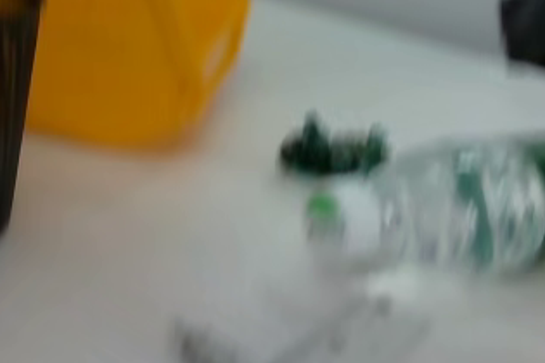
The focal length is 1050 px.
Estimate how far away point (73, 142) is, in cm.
53.3
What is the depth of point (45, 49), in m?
0.51
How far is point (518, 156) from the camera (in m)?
0.47
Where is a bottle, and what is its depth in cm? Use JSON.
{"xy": [511, 204], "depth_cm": 44.5}
